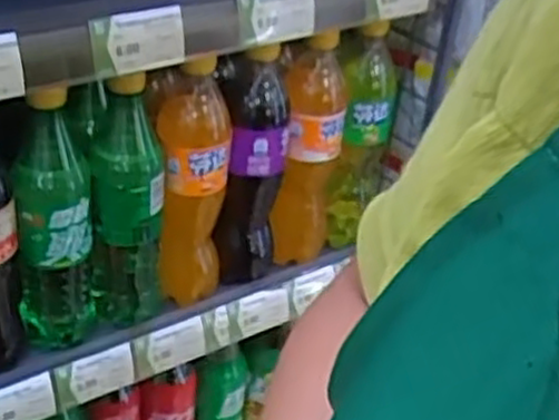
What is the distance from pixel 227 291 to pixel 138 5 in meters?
0.324

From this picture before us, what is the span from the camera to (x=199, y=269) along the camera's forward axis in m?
0.773

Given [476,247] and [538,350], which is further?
[476,247]

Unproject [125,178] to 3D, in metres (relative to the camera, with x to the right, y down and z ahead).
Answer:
(-0.123, -0.025, 0.652)

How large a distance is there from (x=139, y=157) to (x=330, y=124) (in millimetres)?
183

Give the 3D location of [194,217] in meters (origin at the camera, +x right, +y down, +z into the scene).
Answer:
(-0.075, 0.007, 0.728)

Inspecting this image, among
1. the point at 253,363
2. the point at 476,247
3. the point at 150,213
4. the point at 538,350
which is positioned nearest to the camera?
the point at 538,350

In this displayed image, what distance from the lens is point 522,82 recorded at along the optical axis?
22.8 centimetres

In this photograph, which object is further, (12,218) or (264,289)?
(264,289)

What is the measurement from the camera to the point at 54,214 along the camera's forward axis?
620 millimetres

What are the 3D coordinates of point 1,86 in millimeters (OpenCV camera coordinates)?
(-177, -79, 513)

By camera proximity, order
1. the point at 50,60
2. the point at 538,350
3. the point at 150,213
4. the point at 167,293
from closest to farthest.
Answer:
the point at 538,350 → the point at 50,60 → the point at 150,213 → the point at 167,293

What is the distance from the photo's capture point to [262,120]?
0.739 metres

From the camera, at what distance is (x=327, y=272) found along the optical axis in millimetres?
862

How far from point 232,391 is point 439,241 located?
707 millimetres

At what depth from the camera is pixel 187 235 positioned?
0.742 metres

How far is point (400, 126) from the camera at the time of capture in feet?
2.797

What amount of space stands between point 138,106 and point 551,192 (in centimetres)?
46.0

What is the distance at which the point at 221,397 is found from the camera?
91.7 centimetres

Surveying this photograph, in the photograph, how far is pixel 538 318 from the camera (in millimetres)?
215

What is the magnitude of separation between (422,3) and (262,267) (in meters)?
0.289

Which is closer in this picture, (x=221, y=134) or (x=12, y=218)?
(x=12, y=218)

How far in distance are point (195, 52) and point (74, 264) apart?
20.1 centimetres
